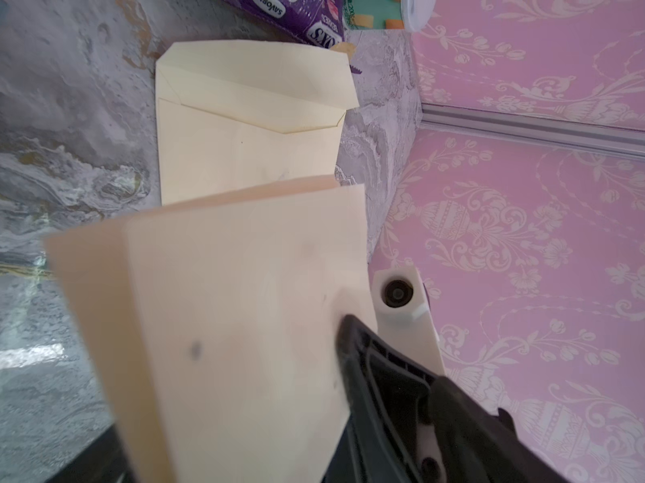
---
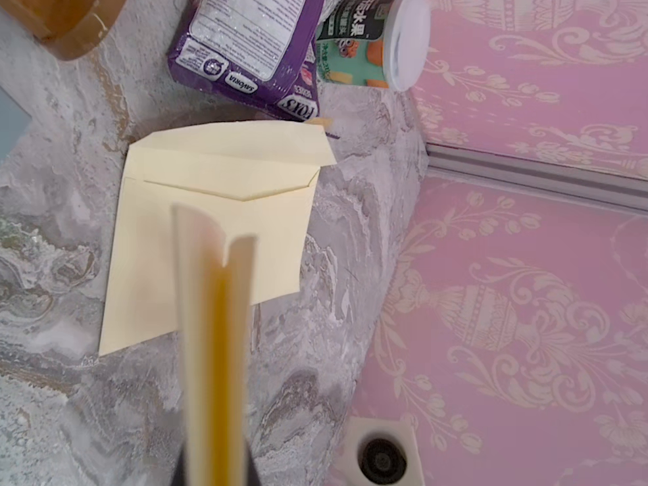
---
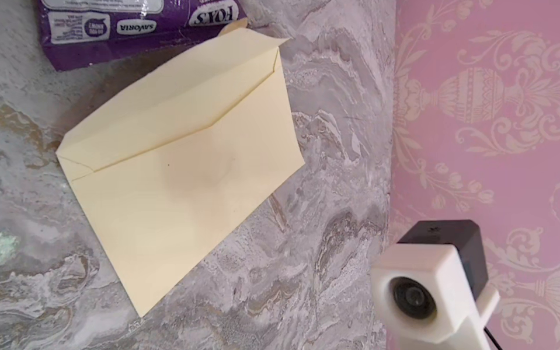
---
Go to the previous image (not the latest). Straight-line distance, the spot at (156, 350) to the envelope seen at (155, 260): 2.3 inches.
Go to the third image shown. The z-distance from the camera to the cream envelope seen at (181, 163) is 11.1 inches.
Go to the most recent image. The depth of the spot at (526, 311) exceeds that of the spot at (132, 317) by 13.5 inches.
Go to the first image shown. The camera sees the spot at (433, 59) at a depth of 19.3 inches.
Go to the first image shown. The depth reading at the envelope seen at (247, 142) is 8.1 inches.
